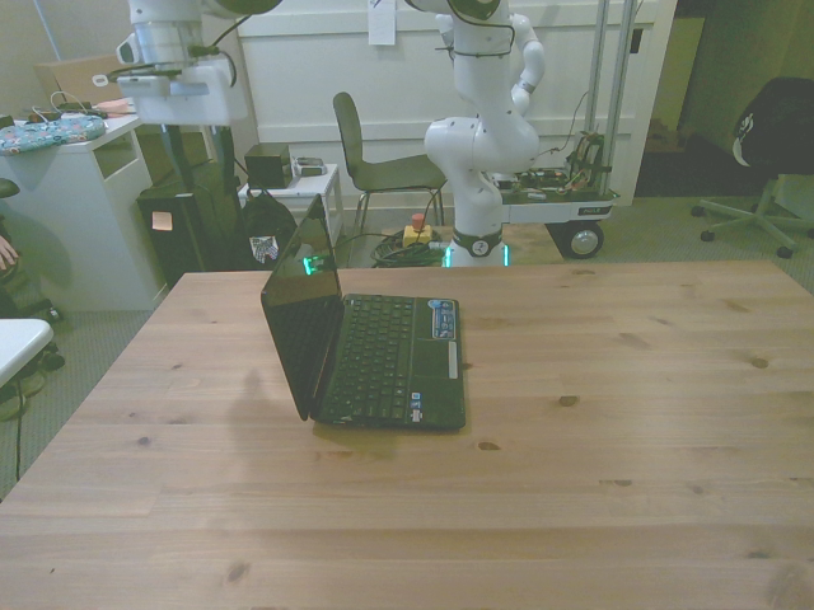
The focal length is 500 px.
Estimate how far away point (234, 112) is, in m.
0.66
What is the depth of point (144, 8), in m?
0.62
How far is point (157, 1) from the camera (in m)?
0.61
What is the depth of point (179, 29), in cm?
63.3
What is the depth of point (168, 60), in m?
0.64
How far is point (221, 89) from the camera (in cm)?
64.0
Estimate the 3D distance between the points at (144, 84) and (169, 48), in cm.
10.2
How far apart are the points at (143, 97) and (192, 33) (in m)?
0.14
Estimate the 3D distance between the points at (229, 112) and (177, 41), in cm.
10.5
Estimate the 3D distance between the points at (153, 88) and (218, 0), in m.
0.17
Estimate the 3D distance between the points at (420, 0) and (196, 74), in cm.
44.7
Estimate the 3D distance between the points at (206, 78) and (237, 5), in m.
0.10
